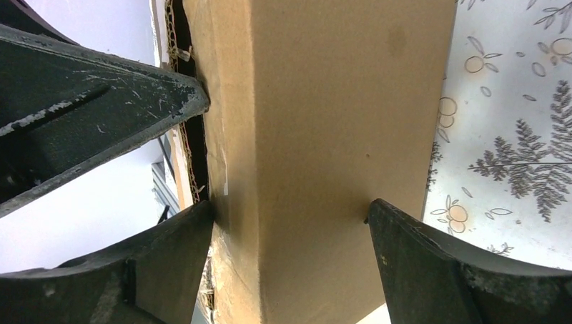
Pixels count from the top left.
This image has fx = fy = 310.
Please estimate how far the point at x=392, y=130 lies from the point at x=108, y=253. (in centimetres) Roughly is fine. 12 centimetres
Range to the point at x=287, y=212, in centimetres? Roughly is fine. 12 centimetres
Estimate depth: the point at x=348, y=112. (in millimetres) 121 millimetres
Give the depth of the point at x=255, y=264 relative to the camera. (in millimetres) 116 millimetres
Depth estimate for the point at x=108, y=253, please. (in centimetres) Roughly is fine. 8 centimetres
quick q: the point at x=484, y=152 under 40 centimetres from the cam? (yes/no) Yes
